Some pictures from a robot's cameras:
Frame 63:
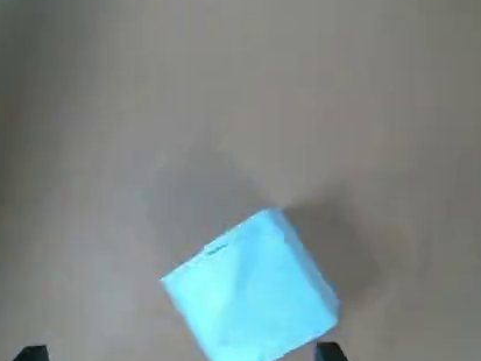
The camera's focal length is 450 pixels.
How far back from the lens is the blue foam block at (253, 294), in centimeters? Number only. 20.5
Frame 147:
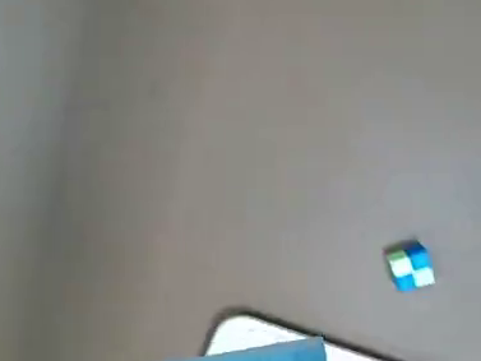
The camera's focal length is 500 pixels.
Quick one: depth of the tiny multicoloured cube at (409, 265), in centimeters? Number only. 52.4
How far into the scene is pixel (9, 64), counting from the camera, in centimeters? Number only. 51.0
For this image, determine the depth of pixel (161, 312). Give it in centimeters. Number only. 57.5
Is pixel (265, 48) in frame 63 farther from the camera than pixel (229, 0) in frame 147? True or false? False
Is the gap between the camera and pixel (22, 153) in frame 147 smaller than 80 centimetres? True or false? True
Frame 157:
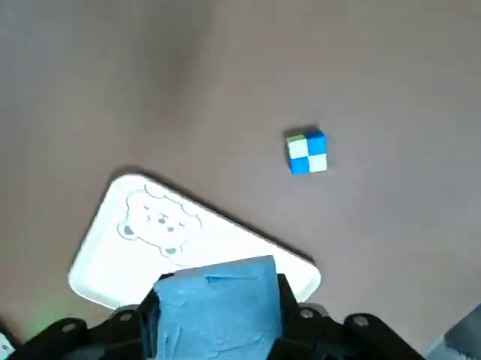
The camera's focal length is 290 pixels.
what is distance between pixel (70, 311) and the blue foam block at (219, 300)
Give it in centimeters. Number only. 42.7
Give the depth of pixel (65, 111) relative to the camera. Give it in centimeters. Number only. 32.1
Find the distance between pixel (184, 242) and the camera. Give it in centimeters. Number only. 38.7
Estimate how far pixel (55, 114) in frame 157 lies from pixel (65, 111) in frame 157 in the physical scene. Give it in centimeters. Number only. 1.2
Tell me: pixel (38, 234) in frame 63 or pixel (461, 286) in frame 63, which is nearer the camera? pixel (461, 286) in frame 63
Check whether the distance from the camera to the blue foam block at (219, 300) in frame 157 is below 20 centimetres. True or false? True
